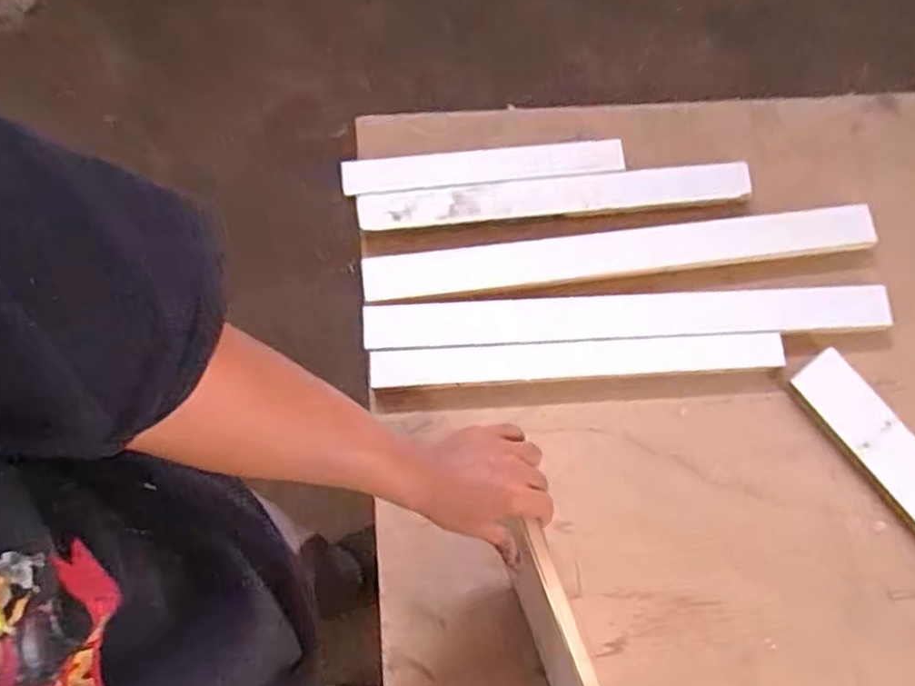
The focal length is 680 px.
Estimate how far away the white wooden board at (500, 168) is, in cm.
75.3
